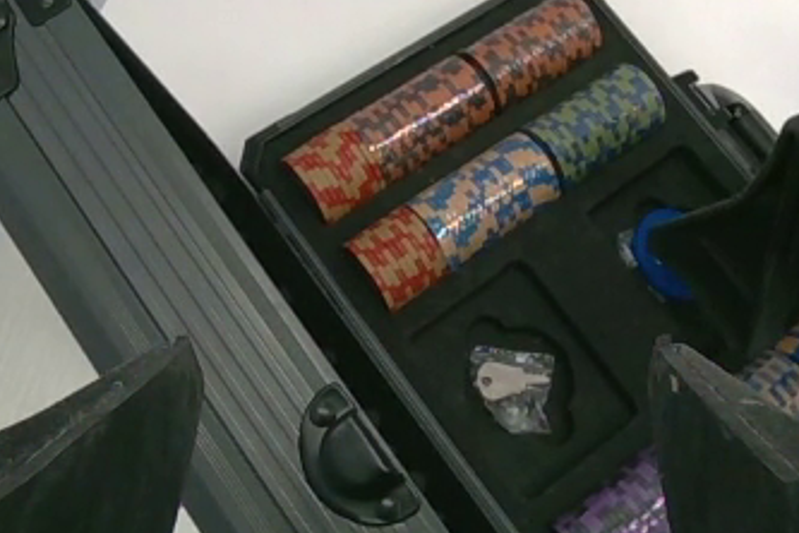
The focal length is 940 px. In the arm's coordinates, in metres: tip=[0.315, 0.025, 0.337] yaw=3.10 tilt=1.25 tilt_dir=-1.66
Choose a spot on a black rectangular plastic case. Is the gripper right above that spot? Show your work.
Black rectangular plastic case: at (373, 514)
Where the gripper would land: (394, 435)
Offset right in the image ≈ -0.003 m
Offset up in the image ≈ -0.016 m
Image right, in the arm's axes = (cos(yaw), sin(yaw)) = (cos(3.10), sin(3.10)) = (-0.999, 0.042)
Image up, in the arm's axes = (-sin(yaw), cos(yaw)) = (-0.042, -0.999)
Move = offset right × image right + offset up × image up = -0.003 × (-0.999, 0.042) + (-0.016) × (-0.042, -0.999) = (0.004, 0.016) m
New position = tip + move = (0.315, 0.025) + (0.004, 0.016) = (0.319, 0.041) m
Distance to move = √(0.004² + 0.016²) = 0.016 m
Lined up (within 0.02 m)? 0.016 < 0.02, so yes
